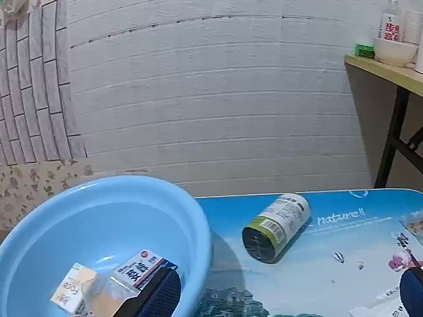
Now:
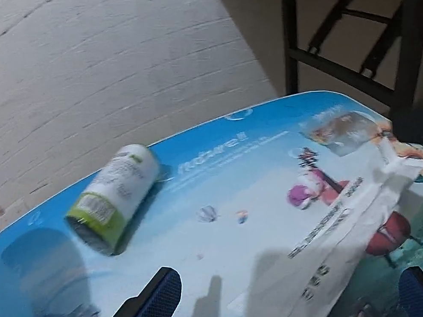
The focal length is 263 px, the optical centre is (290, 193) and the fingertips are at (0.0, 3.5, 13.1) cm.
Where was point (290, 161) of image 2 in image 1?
[391, 239]
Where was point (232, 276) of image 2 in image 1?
[352, 297]
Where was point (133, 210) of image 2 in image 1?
[290, 239]
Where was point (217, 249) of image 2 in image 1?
[345, 280]
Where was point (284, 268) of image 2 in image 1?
[383, 299]
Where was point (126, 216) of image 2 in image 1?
[287, 241]
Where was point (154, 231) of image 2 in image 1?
[301, 257]
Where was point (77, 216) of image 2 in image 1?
[261, 231]
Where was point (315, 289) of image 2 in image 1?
[399, 312]
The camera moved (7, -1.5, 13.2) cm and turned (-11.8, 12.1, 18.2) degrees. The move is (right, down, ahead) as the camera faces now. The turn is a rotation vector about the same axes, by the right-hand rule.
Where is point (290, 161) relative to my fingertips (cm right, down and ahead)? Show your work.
Match in image 1: (391, 239)
Lens distortion: too large to triangulate
Estimated depth ≈ 24.4 cm
Right of the camera = (x - centre x) · depth / focal length = (290 - 290) · 24.4 / 263 = 0.0 cm
Down from the camera = (y - centre y) · depth / focal length = (161 - 193) · 24.4 / 263 = -3.0 cm
Offset = (right, down, depth) - fingertips = (0.0, -3.0, 24.4) - (0.0, 3.5, 13.1) = (0.0, -6.5, 11.3) cm
Would the fingertips close on that exact spot? no
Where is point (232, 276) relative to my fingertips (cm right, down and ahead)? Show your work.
Match in image 1: (352, 297)
Lens distortion: too large to triangulate
Estimated depth ≈ 16.3 cm
Right of the camera ≈ -3.8 cm
Down from the camera ≈ 5.4 cm
Offset = (right, down, depth) - fingertips = (-3.8, 5.4, 16.3) - (0.0, 3.5, 13.1) = (-3.8, 1.9, 3.2) cm
Would the fingertips close on that exact spot? no
